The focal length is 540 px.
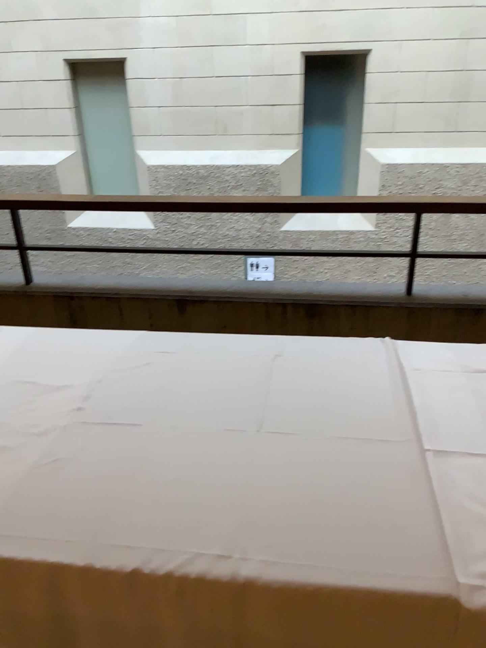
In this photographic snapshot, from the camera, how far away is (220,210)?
2455mm

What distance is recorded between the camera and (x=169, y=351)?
1562mm

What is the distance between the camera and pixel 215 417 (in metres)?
1.27

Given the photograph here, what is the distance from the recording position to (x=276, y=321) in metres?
2.41

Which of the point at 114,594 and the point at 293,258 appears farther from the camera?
the point at 293,258

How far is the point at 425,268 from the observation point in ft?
8.07

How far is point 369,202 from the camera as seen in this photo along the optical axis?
2.37 meters

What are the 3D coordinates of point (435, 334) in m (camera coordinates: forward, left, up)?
(2.33, -0.84, -0.07)

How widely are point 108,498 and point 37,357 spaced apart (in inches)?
25.4

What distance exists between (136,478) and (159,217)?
1639 millimetres

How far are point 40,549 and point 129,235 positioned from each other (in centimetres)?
181

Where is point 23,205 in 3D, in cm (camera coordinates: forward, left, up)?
(256, 104, 53)

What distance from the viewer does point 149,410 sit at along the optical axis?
1.30m

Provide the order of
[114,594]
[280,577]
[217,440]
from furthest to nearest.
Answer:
[217,440]
[114,594]
[280,577]

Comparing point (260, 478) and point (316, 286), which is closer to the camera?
point (260, 478)

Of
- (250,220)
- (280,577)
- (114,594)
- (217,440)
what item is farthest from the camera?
(250,220)

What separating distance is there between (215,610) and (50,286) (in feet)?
6.67

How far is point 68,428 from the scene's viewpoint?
1.24 metres

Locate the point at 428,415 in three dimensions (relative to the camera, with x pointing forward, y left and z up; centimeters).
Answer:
(125, -43, -23)

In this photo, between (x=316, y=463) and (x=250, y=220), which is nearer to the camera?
(x=316, y=463)

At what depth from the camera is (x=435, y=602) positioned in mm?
851

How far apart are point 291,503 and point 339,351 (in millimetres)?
587

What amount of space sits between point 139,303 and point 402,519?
1.84 m
